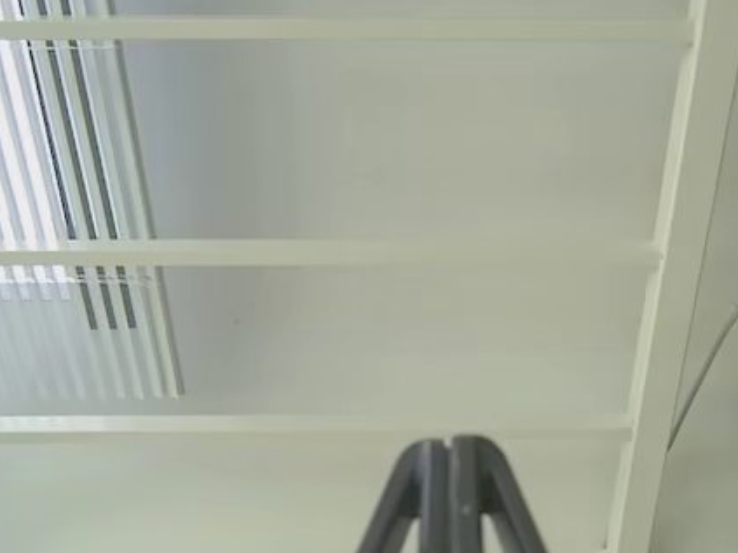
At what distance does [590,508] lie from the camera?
0.985m

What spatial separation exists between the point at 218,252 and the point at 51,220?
0.692 feet

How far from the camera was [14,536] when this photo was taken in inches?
39.85

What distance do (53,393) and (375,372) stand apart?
38.6cm

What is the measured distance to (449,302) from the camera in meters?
1.044

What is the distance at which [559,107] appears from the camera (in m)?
0.964

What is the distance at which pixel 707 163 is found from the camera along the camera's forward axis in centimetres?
73.5

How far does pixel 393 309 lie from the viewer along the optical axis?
3.433ft

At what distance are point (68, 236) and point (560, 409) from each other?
0.602m

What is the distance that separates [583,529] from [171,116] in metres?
0.662

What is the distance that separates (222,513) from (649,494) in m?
0.502

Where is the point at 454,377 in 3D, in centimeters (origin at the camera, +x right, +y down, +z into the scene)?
(11.0, 12.6, 106.0)

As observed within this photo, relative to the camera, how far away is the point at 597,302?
104.0 cm

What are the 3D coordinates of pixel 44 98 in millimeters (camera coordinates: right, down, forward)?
(-299, -163, 840)

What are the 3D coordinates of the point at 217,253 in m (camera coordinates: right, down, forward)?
(-0.136, -0.019, 0.799)

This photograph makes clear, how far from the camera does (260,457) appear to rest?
1038mm

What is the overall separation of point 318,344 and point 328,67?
324mm

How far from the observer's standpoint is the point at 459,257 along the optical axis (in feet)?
2.602
